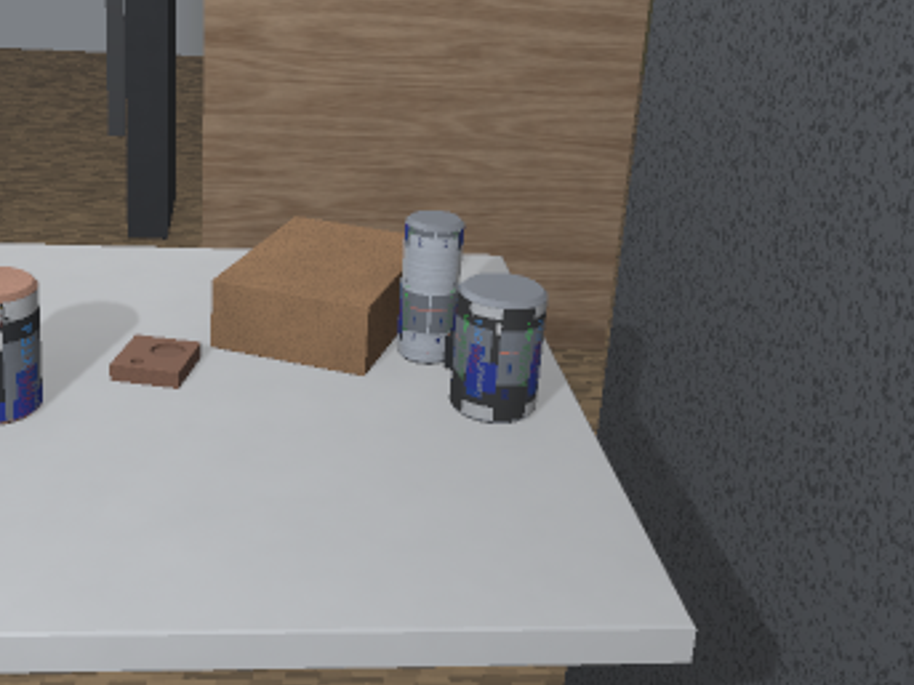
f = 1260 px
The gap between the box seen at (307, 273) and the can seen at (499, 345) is 82 mm.
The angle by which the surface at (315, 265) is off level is 0°.
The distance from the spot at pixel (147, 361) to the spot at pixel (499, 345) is 305 mm.
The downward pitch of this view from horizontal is 24°.
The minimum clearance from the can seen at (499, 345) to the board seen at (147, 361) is 228 mm.
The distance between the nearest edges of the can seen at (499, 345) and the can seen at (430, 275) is 50 mm.
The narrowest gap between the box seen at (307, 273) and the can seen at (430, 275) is 9 mm.
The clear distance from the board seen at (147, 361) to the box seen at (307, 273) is 25 mm.
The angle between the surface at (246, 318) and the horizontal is 90°.
